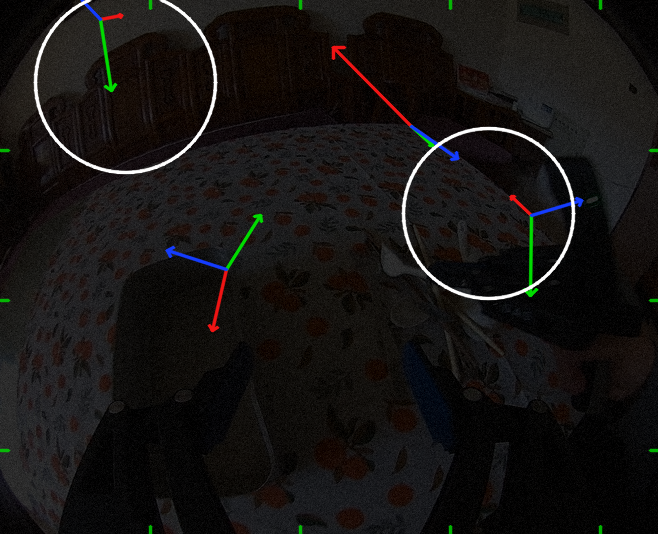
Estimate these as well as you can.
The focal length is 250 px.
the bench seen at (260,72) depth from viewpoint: 87.2 cm.
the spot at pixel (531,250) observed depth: 16.3 cm.
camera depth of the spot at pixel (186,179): 42.0 cm.
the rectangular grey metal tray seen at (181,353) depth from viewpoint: 20.6 cm.
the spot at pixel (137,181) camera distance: 44.5 cm.
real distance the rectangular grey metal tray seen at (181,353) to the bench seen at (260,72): 126.7 cm.
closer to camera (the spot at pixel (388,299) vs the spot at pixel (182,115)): The spot at pixel (388,299).
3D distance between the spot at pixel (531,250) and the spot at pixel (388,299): 15.0 cm.
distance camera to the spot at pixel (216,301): 24.1 cm.
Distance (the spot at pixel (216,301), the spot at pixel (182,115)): 119.1 cm.
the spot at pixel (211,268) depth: 23.2 cm.
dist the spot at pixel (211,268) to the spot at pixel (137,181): 46.2 cm.
